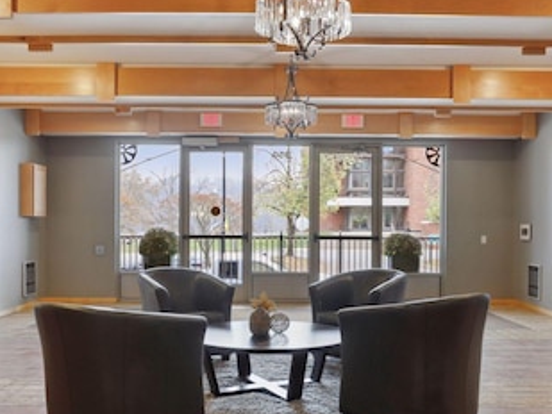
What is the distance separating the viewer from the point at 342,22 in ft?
10.2

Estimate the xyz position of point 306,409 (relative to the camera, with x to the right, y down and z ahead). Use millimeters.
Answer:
(181, 1226, 3746)

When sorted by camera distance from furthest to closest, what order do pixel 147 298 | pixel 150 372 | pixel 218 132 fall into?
pixel 218 132, pixel 147 298, pixel 150 372

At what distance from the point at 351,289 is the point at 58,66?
374 cm

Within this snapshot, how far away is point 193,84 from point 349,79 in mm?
1564

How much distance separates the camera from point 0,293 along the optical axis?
25.3 feet

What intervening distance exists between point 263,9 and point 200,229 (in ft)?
21.0

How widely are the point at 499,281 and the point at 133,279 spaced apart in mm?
5392

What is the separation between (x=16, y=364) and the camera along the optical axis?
16.4ft

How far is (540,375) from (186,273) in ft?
9.73

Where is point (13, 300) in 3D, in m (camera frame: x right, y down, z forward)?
(-3.44, 1.23, 8.07)

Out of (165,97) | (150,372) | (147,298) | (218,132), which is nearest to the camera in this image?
(150,372)

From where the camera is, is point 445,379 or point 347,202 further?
point 347,202

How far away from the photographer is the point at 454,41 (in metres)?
4.65

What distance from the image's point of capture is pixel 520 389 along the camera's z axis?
4448mm

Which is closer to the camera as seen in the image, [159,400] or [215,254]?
[159,400]

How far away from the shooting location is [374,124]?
28.3ft

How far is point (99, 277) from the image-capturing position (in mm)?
9111

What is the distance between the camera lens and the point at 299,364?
3.96m

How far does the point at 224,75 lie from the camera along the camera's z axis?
638 cm

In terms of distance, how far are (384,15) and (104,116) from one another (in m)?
5.62

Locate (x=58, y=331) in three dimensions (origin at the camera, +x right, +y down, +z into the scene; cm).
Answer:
(-101, 58, 286)

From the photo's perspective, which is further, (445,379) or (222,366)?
(222,366)
